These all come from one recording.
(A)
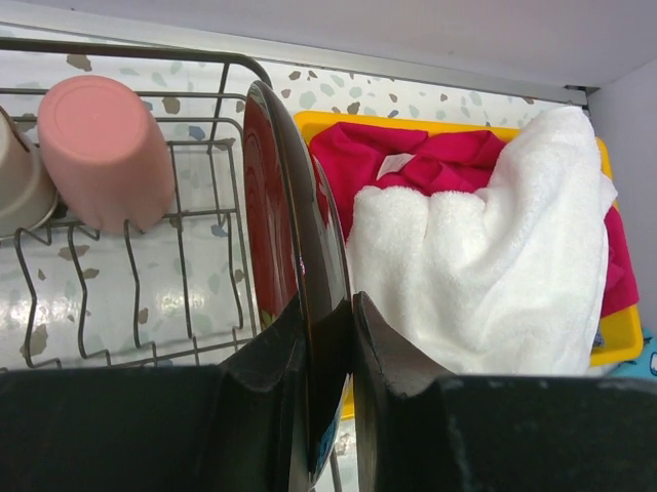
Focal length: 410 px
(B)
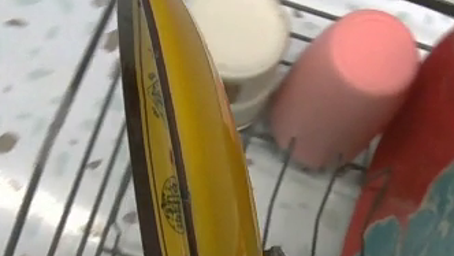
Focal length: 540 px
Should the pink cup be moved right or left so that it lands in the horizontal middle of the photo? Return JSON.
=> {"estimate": "left"}
